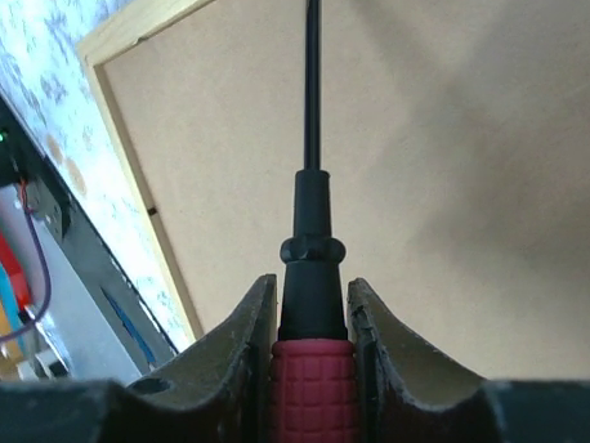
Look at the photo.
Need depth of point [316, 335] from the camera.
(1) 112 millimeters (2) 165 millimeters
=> 1
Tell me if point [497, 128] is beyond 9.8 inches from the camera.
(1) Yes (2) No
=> 2
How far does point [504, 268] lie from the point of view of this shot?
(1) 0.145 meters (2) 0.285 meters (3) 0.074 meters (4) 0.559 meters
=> 1
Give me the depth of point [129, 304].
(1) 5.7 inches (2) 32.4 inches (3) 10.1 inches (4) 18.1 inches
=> 4
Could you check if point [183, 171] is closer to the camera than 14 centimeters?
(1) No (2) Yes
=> 1
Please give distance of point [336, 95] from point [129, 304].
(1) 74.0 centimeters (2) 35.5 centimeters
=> 2
